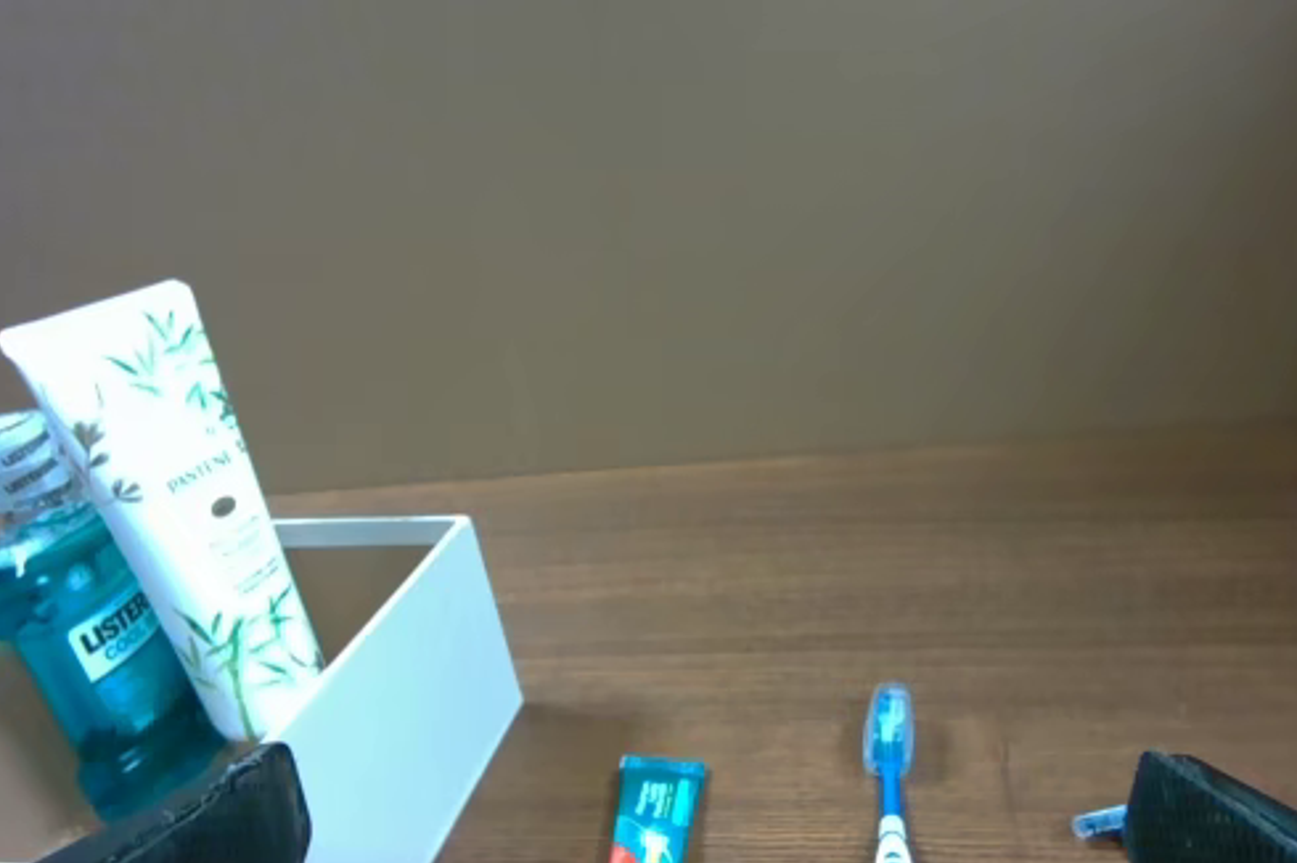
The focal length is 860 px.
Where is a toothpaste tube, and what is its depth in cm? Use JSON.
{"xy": [660, 782], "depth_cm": 33.6}
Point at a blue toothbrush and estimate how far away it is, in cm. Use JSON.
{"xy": [890, 737], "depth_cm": 33.2}
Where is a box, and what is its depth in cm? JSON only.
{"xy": [403, 724], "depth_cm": 30.9}
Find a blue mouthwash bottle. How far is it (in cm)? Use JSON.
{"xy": [48, 581], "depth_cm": 31.5}
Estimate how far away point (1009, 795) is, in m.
0.324
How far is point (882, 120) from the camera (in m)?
0.520
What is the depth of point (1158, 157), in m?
0.519
